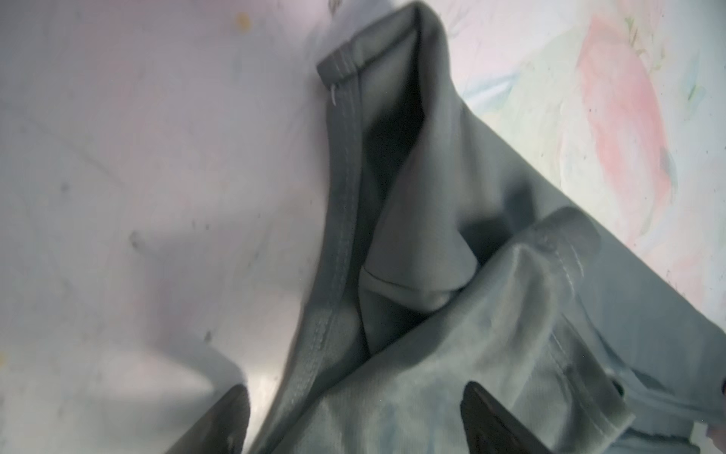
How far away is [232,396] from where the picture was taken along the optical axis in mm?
85

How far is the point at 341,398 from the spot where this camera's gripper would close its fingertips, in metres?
0.01

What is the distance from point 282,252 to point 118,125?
59mm

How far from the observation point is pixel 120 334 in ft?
0.26

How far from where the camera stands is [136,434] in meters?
0.09

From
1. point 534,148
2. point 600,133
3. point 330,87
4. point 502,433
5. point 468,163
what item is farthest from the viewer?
point 600,133

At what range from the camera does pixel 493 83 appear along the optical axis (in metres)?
0.13

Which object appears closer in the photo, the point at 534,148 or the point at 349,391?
the point at 349,391

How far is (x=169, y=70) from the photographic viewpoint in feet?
0.25

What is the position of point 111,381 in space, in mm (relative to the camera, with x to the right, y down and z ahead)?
(-78, 40, 81)

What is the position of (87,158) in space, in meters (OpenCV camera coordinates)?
(-0.075, -0.024, 0.072)

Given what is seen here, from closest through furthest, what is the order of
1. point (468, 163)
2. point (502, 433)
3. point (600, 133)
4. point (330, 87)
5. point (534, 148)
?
point (502, 433), point (330, 87), point (468, 163), point (534, 148), point (600, 133)

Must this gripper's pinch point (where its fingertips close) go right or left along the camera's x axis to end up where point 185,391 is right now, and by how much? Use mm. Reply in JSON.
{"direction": "left", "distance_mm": 59}

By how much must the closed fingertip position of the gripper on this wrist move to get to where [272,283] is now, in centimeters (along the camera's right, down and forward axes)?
(-3.0, -3.8, 0.3)

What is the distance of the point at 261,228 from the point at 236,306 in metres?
0.03

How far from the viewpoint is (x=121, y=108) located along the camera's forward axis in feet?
0.24

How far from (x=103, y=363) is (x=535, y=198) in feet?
0.66

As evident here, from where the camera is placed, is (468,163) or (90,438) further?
(468,163)

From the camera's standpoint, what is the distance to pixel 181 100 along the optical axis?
0.257 ft

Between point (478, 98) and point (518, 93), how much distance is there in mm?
29

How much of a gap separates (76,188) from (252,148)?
0.05 metres

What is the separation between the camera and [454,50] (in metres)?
0.12

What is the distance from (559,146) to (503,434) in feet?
0.53

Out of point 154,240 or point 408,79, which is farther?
point 408,79

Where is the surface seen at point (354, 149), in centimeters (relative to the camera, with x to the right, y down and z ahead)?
(0.0, -3.6, 10.0)

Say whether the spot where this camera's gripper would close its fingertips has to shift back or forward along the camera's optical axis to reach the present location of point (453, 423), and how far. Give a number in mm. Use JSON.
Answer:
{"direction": "forward", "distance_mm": 33}

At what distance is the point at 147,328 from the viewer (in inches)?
3.28
